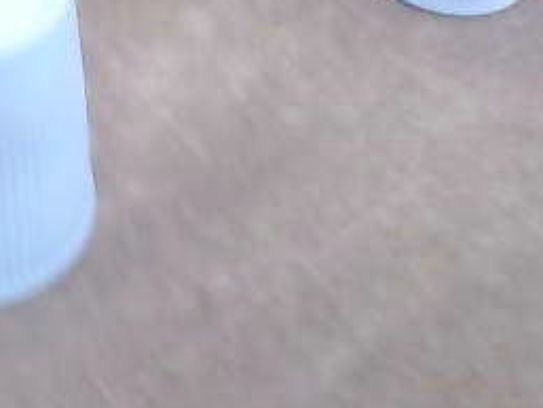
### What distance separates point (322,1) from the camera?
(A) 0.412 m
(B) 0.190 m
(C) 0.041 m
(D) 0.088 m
(A)

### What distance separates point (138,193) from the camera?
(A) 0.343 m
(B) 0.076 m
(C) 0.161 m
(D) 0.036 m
(A)

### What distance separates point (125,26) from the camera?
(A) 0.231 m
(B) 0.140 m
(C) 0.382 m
(C)

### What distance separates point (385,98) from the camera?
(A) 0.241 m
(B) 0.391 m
(B)

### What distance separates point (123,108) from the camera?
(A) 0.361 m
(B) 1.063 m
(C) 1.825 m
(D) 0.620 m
(A)

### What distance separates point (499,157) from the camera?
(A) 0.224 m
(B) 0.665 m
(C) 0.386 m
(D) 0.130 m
(C)

